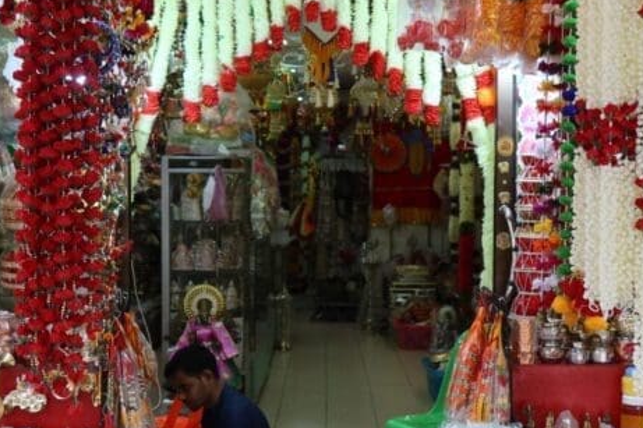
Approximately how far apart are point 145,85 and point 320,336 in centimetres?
603

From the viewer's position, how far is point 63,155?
2.92m

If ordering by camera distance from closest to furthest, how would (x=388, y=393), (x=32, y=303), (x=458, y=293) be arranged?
1. (x=32, y=303)
2. (x=388, y=393)
3. (x=458, y=293)

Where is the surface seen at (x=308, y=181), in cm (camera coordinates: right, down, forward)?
(-18, -44, 1259)

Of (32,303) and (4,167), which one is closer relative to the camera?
(32,303)

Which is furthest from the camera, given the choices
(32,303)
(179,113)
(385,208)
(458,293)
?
(385,208)

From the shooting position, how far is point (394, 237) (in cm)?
1163

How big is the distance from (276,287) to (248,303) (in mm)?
2790

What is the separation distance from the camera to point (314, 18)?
532 cm

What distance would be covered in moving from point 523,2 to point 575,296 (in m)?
1.12

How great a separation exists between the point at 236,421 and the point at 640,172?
220cm

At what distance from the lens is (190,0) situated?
5328mm

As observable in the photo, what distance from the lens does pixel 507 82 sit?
468 centimetres

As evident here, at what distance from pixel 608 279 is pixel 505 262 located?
158 cm

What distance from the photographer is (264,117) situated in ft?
33.4

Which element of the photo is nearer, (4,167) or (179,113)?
(4,167)

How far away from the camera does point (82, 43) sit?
2.94 m

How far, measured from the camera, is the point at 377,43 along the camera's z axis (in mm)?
5290

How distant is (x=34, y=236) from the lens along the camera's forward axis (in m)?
2.90

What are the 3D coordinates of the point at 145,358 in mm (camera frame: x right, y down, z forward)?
(-716, 591, 3727)

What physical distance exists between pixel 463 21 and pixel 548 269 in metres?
1.07

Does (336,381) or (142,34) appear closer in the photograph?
(142,34)

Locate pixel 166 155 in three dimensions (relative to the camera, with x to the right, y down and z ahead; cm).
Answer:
(-115, -43, 682)
